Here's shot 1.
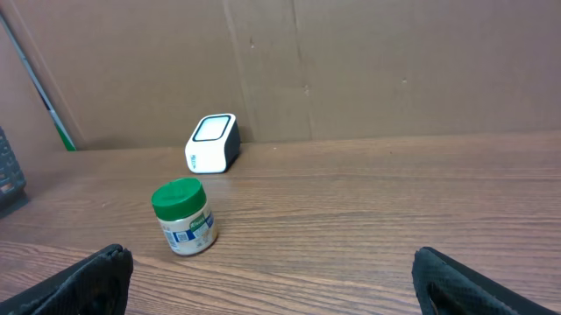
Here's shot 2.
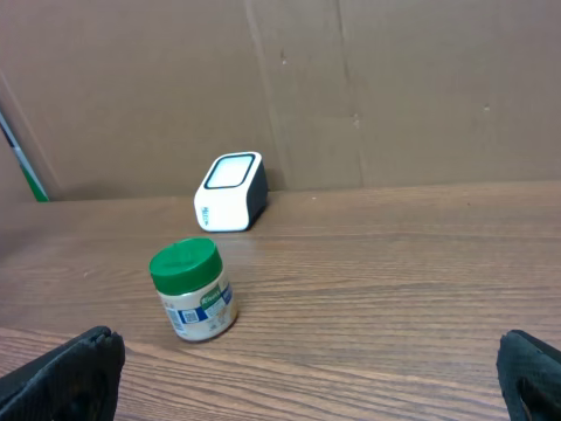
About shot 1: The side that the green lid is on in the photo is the left.
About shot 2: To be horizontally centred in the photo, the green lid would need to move right.
